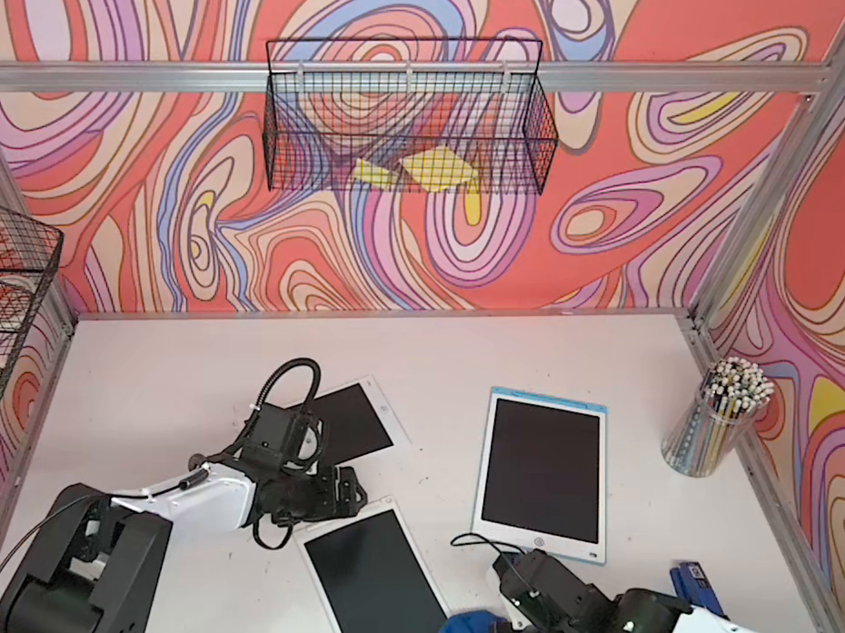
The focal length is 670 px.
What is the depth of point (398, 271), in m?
1.208
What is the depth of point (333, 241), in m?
1.152
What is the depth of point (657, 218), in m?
1.126
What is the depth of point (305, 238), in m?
1.146
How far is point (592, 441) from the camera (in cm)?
105.5
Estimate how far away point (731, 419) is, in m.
0.903
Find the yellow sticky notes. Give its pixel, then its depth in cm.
(433, 167), 92.7 cm
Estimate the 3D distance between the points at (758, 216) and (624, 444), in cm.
43.6
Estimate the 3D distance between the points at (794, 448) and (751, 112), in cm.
50.8
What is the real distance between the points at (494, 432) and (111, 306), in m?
0.744
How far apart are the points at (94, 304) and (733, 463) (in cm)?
112.9
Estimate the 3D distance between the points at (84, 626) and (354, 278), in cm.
84.4
